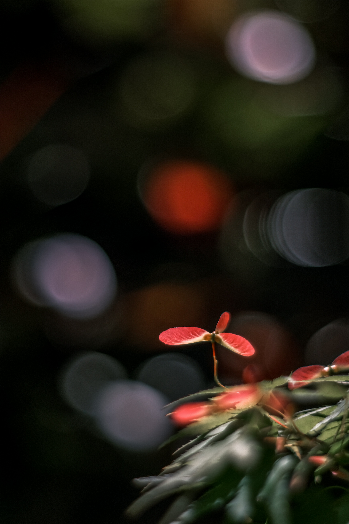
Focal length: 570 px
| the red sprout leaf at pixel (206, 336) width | 2.6cm |
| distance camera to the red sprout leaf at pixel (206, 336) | 16.1cm |
